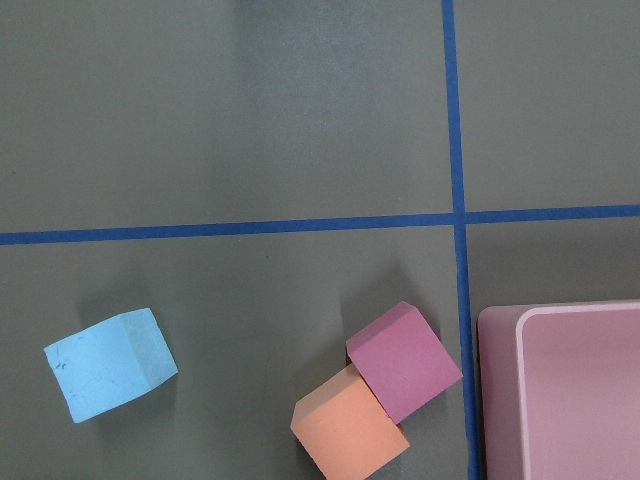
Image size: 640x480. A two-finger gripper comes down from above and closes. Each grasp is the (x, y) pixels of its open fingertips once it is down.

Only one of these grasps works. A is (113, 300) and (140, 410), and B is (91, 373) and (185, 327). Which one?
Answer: A

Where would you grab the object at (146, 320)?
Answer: [[68, 330], [163, 394]]

